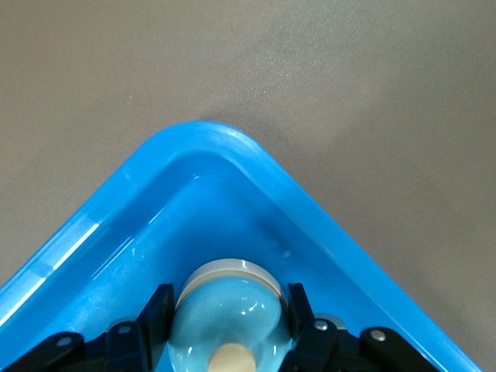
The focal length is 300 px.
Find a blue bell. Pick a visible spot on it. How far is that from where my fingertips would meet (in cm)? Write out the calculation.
Where the fingertips would meet: pixel (229, 296), depth ≈ 16.4 cm
Blue bell: pixel (224, 318), depth ≈ 12.4 cm
Ahead = object depth − fingertip depth = 12.4 − 16.4 = -4.0 cm
Right of the fingertips ≈ 0.0 cm
Down from the fingertips ≈ -0.5 cm
Distance = √(ahead² + right² + down²) = √((-4.0)² + 0.0² + (-0.5)²) = 4.0 cm
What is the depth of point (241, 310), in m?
0.126
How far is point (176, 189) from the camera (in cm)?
15.9
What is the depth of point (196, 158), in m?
0.138
